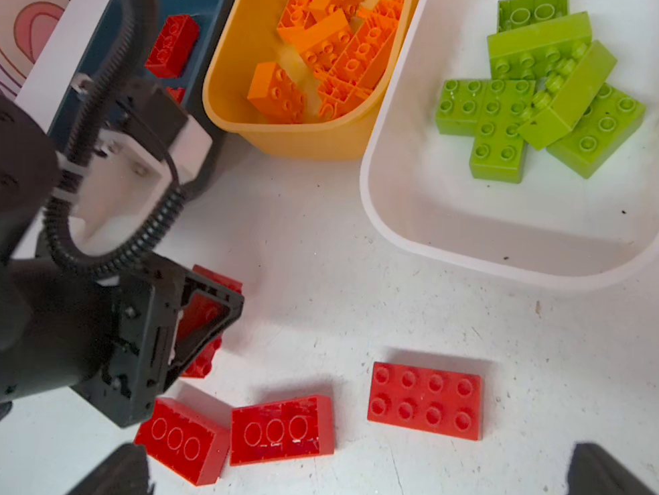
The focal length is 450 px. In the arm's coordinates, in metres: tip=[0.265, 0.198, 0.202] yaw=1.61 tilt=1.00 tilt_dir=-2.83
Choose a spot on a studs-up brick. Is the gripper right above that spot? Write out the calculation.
Studs-up brick: pixel (420, 399)
Going straight down, the gripper lands at: (477, 462)
Gap right in the image ≈ -0.025 m
Gap up in the image ≈ 0.030 m
Image right, in the arm's axes = (cos(yaw), sin(yaw)) = (cos(1.61), sin(1.61)) = (-0.039, 0.999)
Image up, in the arm's axes = (-sin(yaw), cos(yaw)) = (-0.999, -0.039)
Move = gap right × image right + gap up × image up = -0.025 × (-0.039, 0.999) + 0.030 × (-0.999, -0.039) = (-0.029, -0.026) m
Goal = tip + move = (0.265, 0.198) + (-0.029, -0.026) = (0.236, 0.172) m
Distance to move = √((-0.029)² + (-0.026)²) = 0.039 m
Lined up (within 0.02 m)? 0.039 ≥ 0.02, so no
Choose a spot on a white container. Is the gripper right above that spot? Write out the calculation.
White container: pixel (562, 231)
Going straight down, the gripper lands at: (477, 462)
Gap right in the image ≈ 0.069 m
Gap up in the image ≈ 0.118 m
Image right, in the arm's axes = (cos(yaw), sin(yaw)) = (cos(1.61), sin(1.61)) = (-0.039, 0.999)
Image up, in the arm's axes = (-sin(yaw), cos(yaw)) = (-0.999, -0.039)
Move = gap right × image right + gap up × image up = 0.069 × (-0.039, 0.999) + 0.118 × (-0.999, -0.039) = (-0.121, 0.064) m
Goal = tip + move = (0.265, 0.198) + (-0.121, 0.064) = (0.144, 0.262) m
Distance to move = √((-0.121)² + 0.064²) = 0.137 m
Lined up (within 0.02 m)? 0.137 ≥ 0.02, so no
